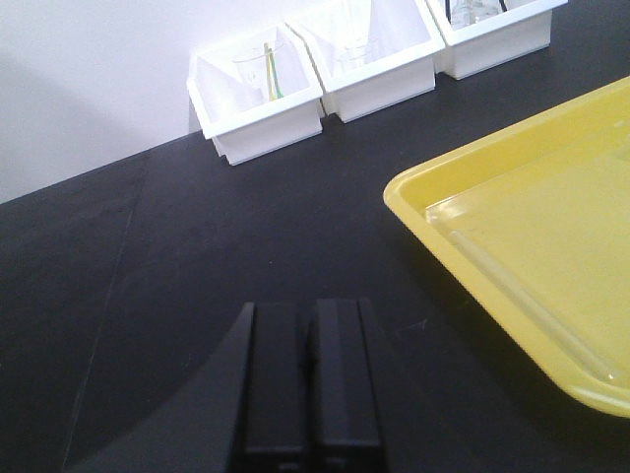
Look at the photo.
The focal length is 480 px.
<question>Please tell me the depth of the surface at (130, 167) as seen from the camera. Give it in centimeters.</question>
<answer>76.2</answer>
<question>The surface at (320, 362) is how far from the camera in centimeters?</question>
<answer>9.0</answer>
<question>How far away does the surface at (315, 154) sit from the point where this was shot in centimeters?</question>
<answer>58.7</answer>
